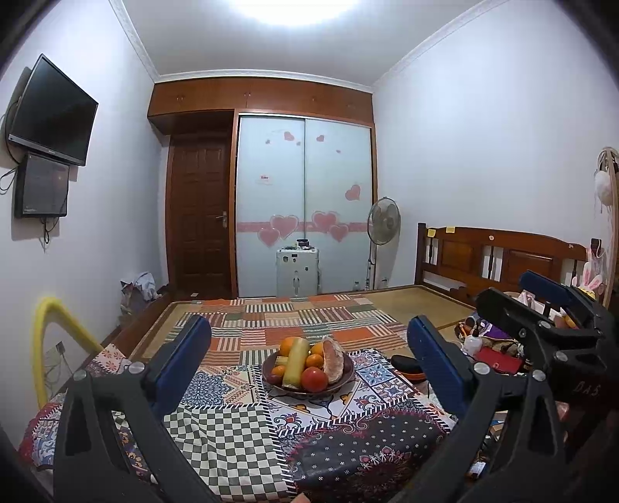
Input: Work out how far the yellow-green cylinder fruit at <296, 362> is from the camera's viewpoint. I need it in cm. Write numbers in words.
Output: Forty-two centimetres.
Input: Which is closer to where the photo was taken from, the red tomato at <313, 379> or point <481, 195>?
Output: The red tomato at <313, 379>.
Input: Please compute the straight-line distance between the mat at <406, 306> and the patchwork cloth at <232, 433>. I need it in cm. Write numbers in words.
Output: One hundred thirty-three centimetres.
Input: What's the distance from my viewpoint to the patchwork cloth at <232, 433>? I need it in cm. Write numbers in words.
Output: Twenty-eight centimetres.
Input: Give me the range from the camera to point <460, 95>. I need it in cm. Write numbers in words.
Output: One hundred nineteen centimetres.
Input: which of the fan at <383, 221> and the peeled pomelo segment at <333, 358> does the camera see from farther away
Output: The fan.
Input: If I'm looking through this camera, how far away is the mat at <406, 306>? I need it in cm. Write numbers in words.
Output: One hundred thirty-nine centimetres.
